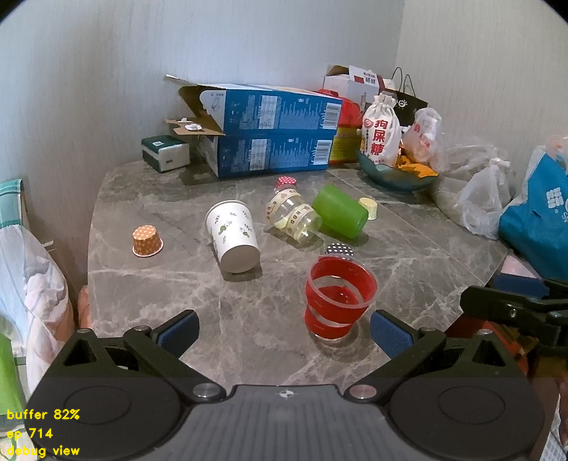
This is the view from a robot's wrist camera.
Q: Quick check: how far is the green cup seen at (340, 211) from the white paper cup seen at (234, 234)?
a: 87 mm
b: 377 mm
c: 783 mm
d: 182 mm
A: d
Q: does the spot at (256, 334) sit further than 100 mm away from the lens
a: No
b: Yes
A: b
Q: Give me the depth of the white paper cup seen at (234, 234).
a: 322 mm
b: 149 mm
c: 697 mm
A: a
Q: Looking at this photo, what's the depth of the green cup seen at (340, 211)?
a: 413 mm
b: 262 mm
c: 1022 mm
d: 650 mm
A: a
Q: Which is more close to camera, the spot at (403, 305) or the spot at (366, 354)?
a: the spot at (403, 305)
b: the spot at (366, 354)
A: b
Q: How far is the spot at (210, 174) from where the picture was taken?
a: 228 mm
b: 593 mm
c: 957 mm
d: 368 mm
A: b
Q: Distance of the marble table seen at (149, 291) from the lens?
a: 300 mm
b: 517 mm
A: a
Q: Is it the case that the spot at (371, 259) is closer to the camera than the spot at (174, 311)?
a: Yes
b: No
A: b
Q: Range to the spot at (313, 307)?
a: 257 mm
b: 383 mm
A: a
